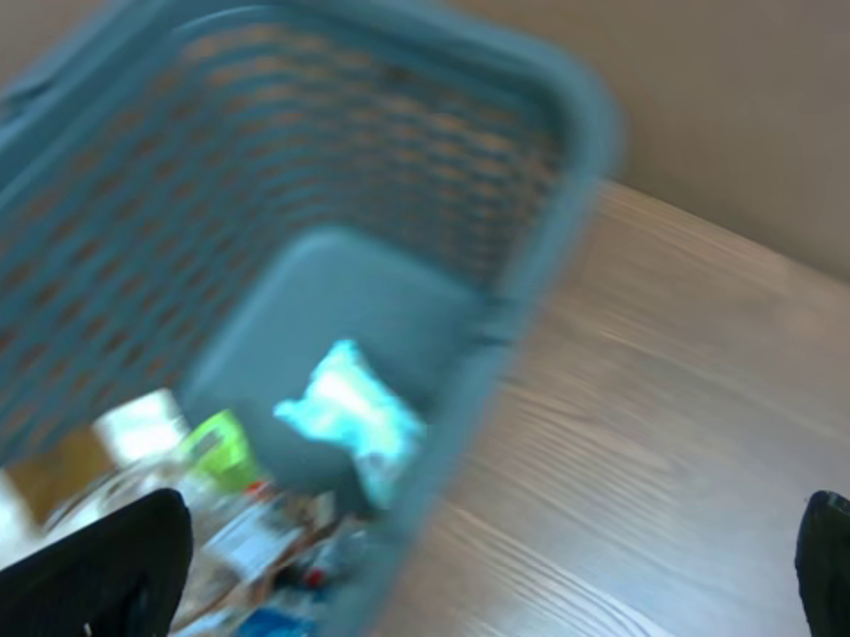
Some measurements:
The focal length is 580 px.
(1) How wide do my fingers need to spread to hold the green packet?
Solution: ~1.6 inches.
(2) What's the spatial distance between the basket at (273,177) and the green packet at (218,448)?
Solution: ~8.8 inches.
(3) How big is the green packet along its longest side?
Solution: ~2.4 inches.
